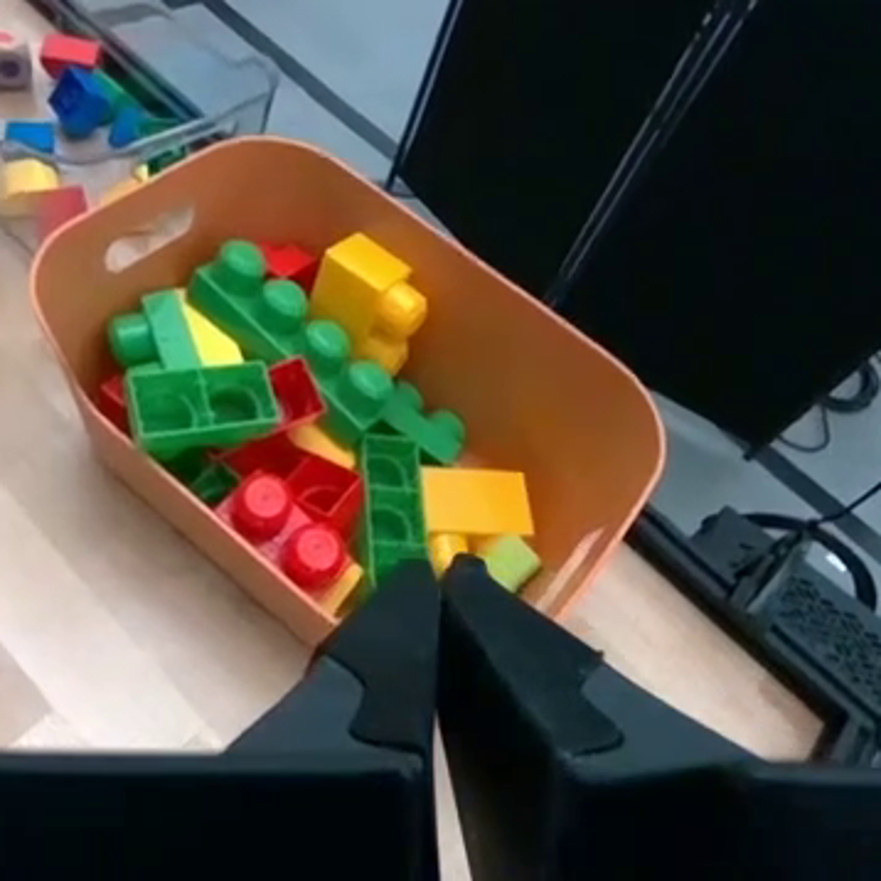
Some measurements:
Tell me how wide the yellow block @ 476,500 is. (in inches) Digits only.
1.5
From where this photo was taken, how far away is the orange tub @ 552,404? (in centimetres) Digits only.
41.7
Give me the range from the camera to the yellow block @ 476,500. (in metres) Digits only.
0.429
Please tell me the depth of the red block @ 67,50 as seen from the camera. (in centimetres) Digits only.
55.0
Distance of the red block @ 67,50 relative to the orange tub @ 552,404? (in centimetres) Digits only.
41.9
